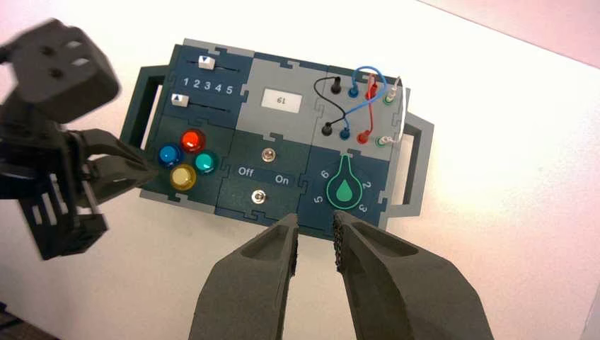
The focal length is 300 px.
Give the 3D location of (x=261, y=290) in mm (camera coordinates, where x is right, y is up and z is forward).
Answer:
(-9, -29, 71)

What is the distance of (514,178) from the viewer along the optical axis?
44.4 cm

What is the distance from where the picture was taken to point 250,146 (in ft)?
1.24

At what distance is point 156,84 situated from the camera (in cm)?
41.5

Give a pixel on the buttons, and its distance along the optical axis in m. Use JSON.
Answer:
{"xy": [170, 154], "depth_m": 0.372}

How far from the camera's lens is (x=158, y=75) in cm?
39.7

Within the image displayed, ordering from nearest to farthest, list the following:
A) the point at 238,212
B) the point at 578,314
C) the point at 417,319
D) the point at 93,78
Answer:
1. the point at 417,319
2. the point at 93,78
3. the point at 238,212
4. the point at 578,314

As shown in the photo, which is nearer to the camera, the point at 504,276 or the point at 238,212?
the point at 238,212

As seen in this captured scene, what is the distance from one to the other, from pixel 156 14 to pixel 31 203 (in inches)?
15.66

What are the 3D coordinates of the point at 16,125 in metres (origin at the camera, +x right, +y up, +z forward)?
(-0.180, 0.028, 0.190)

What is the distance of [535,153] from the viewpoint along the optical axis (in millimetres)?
448

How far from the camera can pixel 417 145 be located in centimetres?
37.4

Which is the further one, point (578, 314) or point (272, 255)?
point (578, 314)

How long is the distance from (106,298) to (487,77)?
2.196 ft

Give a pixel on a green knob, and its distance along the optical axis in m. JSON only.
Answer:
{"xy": [344, 188], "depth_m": 0.346}

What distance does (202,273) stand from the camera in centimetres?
44.2

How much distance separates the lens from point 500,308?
1.383 feet

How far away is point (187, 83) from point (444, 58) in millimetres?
390

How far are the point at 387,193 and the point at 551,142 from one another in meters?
0.29
